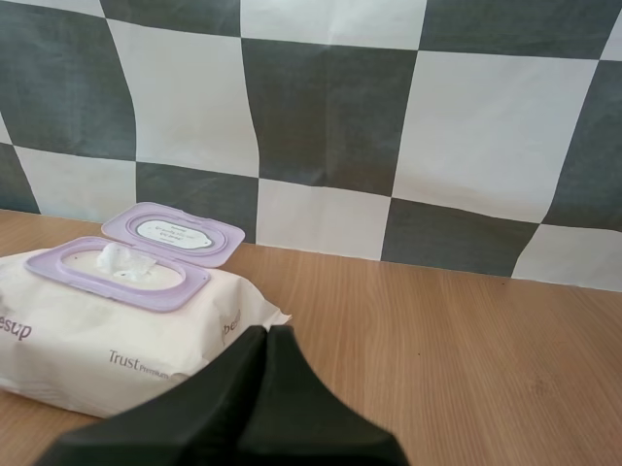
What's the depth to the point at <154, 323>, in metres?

0.229 metres.

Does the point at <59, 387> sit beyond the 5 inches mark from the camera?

Yes.

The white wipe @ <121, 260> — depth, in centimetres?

27.6 centimetres.

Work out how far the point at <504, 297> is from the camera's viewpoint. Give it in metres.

0.417 metres.

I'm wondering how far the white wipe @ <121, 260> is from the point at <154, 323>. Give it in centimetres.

7.4 centimetres.

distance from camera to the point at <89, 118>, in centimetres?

42.9 centimetres.

